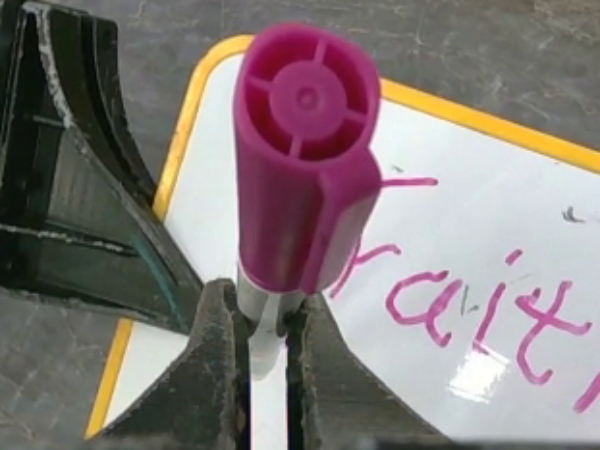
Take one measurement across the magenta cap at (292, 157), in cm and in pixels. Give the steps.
Real size ≈ 1.2 cm
Edges: (237, 159), (374, 156)
Size in the image = sqrt((374 - 237)^2 + (159 - 156)^2) = 137 px
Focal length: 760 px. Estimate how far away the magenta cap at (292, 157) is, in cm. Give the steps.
Distance = focal length * real size / size in the image = 760 * 1.2 / 137 = 6.7 cm
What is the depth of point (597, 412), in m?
0.217
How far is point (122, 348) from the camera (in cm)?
27.9
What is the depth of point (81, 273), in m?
0.269
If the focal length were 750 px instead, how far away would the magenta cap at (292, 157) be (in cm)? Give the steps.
Distance = focal length * real size / size in the image = 750 * 1.2 / 137 = 6.6 cm
